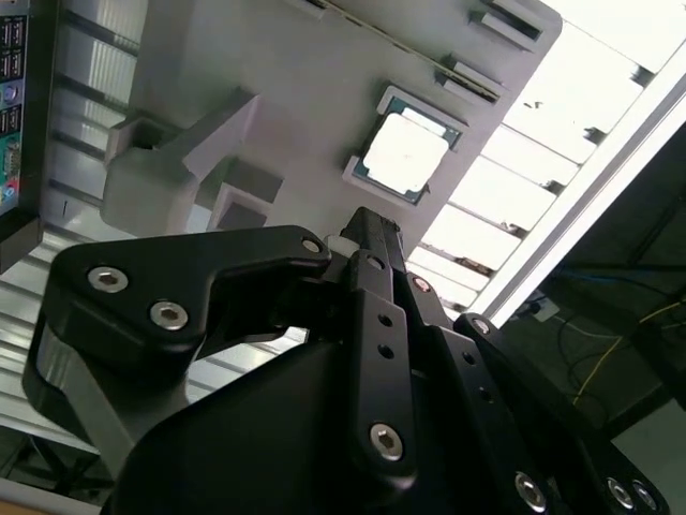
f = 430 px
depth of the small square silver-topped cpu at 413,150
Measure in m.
Its depth is about 0.262 m.
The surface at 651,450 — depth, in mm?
That's 1534 mm.
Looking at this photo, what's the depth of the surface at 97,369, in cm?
Around 6.8 cm.
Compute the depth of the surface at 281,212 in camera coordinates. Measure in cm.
Roughly 30.6 cm from the viewpoint.
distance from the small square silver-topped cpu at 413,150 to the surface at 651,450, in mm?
Roughly 1845 mm in a straight line.
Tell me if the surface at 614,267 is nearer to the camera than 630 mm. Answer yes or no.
no
